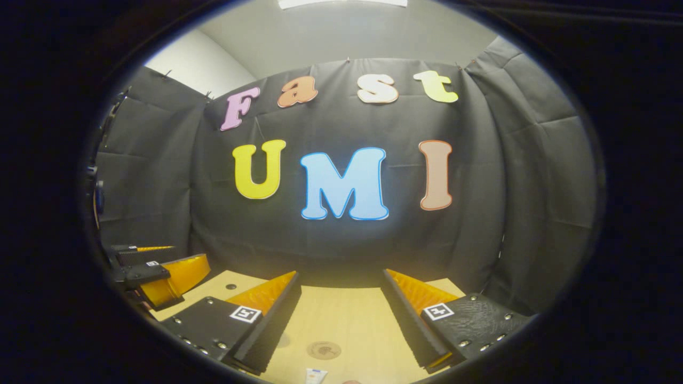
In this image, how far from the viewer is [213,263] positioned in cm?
81.3

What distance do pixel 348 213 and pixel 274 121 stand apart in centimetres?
54.9

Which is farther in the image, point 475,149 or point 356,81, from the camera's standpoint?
point 356,81

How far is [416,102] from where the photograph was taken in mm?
516

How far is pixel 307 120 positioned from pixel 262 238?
589 mm

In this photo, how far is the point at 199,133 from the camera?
0.757m

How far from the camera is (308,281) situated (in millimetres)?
670

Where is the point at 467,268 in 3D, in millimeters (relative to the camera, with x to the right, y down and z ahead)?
(541, 280, 539)

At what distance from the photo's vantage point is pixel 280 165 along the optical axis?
65.1cm

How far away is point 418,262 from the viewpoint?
1.901 ft

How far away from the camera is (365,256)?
2.002ft

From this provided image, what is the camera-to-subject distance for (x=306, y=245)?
0.656m

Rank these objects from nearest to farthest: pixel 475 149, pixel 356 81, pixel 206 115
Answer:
pixel 475 149, pixel 356 81, pixel 206 115

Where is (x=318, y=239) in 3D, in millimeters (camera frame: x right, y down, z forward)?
(-68, 131, 642)

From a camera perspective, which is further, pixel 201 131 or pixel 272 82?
pixel 201 131

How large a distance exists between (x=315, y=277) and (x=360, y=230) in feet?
0.967

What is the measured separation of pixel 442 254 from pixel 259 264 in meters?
0.780
